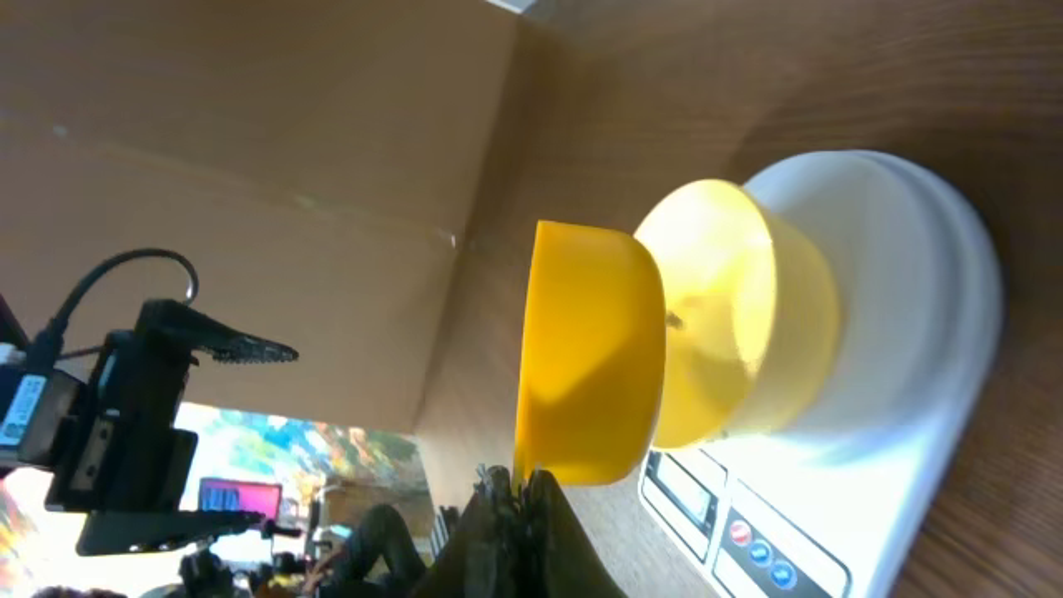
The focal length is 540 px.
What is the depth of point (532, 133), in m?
0.752
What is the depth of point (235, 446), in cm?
240.5
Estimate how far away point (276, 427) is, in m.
2.440
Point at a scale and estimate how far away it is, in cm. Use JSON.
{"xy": [788, 507], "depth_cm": 23.4}
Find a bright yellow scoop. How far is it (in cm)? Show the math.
Pixel: (592, 356)
Edges: (523, 350), (662, 362)
Size in the image = sqrt((662 - 523)^2 + (362 - 350)^2) = 140 px
Physical size: about 2.9 cm
Depth = focal length * physical size / size in the image = 540 * 2.9 / 140 = 11.2 cm
